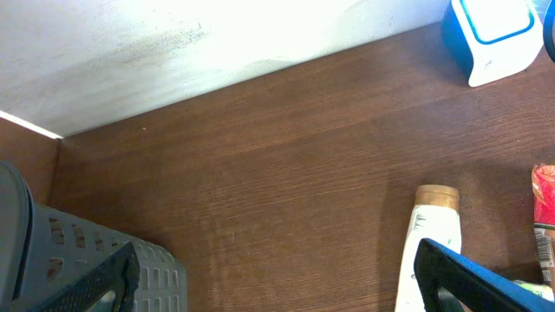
Q1. How far from the camera would you say the grey basket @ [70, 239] is?
A1. 231 mm

Q2. In which lateral direction, left or right, does the grey basket sit relative to the gripper?
A2. left

